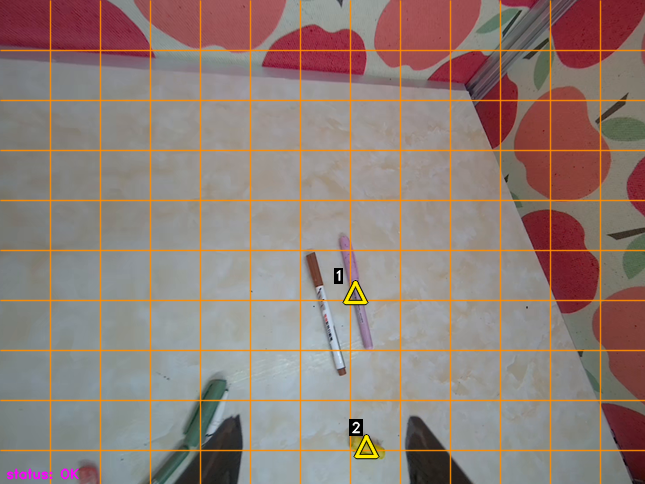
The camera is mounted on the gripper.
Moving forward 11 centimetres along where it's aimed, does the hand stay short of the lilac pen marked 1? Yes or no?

Yes

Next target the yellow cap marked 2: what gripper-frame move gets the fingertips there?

Right by 5.0 centimetres, then down by 22.8 centimetres, then forward by 14.2 centimetres

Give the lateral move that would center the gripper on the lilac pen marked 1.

Right by 4.6 centimetres

